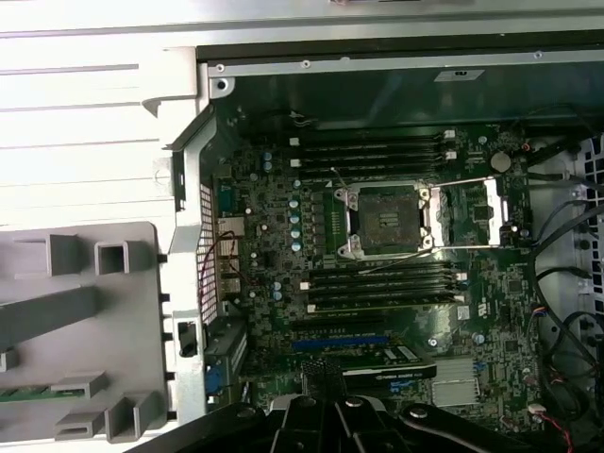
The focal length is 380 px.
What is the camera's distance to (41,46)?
0.38m

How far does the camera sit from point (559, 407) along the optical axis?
0.35m

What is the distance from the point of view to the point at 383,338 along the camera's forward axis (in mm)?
356

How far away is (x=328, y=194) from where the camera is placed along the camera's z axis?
0.36 m

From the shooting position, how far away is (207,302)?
0.28 meters

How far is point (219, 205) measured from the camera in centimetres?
35.3

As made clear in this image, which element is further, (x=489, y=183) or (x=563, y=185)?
(x=563, y=185)

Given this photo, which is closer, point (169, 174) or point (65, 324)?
point (169, 174)

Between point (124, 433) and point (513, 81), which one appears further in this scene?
point (124, 433)

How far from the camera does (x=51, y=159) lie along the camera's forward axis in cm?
38.1

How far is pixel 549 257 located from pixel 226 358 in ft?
1.10

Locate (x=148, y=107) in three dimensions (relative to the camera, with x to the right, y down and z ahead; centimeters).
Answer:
(-9.2, -7.5, 22.5)

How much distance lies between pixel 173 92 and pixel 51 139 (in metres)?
0.25

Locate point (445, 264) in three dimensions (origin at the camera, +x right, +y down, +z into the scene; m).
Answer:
(0.141, 0.033, 0.361)

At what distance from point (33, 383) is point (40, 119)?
26.7cm

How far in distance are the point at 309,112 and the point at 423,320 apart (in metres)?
0.22

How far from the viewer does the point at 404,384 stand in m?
0.36
